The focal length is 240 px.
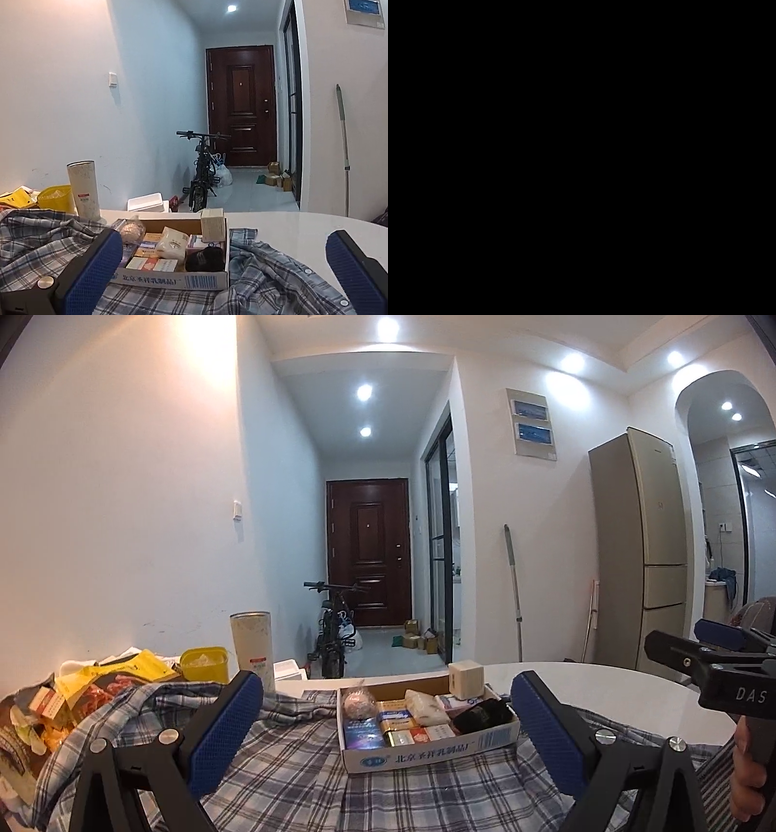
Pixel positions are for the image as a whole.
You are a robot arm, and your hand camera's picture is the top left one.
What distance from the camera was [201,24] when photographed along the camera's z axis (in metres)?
3.445

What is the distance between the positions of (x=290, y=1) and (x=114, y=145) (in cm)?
213.5

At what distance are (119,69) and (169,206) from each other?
3.482 feet

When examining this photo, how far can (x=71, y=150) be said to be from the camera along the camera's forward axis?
3.725ft

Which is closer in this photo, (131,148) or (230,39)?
(131,148)

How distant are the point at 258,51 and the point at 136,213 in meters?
4.012

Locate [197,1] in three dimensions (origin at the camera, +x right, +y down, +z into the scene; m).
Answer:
(-0.005, -1.961, 2.598)

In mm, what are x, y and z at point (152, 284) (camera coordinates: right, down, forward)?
(-72, 202, 349)

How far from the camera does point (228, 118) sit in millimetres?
4238

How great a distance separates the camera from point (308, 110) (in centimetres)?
149.4

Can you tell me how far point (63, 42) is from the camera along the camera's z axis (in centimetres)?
100.9

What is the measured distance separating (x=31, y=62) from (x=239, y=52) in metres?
3.789

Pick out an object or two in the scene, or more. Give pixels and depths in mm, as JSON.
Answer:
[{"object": "white wrapped pack", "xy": [174, 241], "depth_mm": 436}, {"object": "white round table", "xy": [361, 232], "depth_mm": 439}]

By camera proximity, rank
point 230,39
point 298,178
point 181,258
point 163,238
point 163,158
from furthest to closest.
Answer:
1. point 230,39
2. point 298,178
3. point 163,158
4. point 163,238
5. point 181,258

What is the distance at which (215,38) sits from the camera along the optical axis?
157.28 inches

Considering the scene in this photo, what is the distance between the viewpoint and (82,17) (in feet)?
3.600

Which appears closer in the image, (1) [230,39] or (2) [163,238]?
(2) [163,238]

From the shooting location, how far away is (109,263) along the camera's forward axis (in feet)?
0.308
